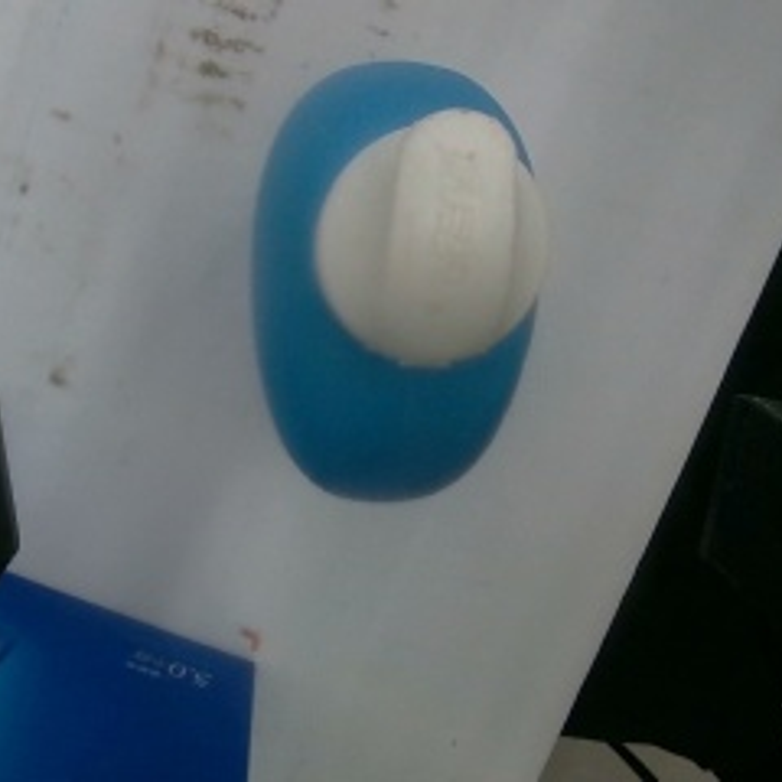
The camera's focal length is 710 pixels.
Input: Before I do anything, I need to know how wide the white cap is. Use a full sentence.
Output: The physical width of the white cap comes out to 3.1cm.
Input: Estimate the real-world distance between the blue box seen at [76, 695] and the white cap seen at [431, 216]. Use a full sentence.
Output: The segment joining the blue box seen at [76, 695] and the white cap seen at [431, 216] has a length of 21.0cm.
